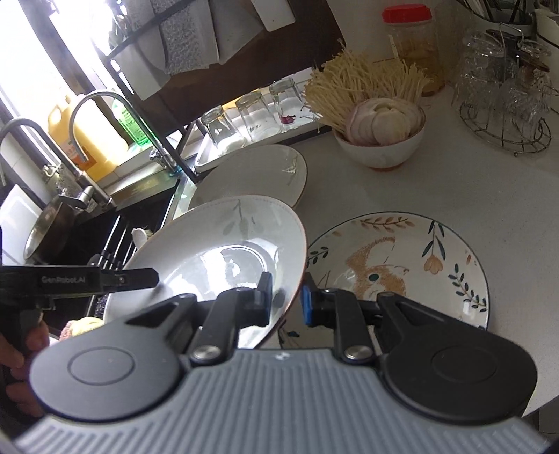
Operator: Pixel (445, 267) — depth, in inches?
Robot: 7.5 in.
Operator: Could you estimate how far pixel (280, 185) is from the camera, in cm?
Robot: The depth is 38.2 cm.
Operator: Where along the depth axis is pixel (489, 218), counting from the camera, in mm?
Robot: 221 mm or so.
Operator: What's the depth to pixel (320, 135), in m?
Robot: I'd say 0.428 m.
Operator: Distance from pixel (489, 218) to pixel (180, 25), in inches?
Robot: roughly 18.4 in
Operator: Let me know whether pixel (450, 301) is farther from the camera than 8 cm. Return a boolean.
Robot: true
